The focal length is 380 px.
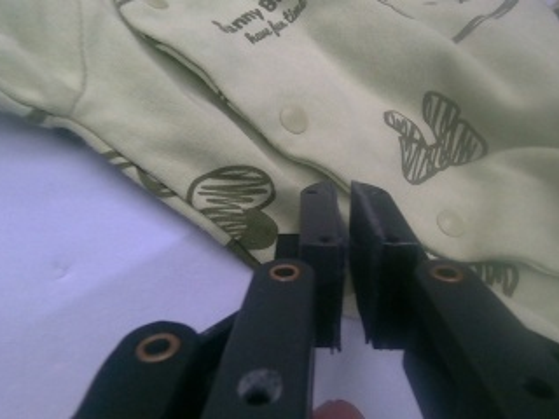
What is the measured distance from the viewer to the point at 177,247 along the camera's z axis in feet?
0.334

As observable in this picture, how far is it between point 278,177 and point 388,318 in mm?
43

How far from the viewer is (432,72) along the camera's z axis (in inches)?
5.09

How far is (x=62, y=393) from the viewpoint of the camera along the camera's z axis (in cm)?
8.2

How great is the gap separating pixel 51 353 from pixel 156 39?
0.089 meters

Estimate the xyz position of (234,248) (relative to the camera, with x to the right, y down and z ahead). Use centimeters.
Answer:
(-1.2, 1.0, 10.2)

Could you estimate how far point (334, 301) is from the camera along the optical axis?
0.250ft

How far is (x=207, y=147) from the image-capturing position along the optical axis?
0.102 meters

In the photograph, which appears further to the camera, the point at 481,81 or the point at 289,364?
the point at 481,81

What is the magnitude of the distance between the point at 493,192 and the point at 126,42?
0.122 meters

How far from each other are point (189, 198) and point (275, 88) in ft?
0.130

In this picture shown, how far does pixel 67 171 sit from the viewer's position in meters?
0.104

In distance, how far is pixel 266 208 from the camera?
9.6 cm

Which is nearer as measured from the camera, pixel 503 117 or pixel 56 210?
pixel 56 210

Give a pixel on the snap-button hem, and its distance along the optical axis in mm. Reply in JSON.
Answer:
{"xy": [449, 222], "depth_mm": 110}

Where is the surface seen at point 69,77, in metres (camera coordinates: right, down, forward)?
(-0.057, -0.036, 0.106)

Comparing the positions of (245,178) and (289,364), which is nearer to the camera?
(289,364)

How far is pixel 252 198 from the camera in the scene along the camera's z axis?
0.312ft
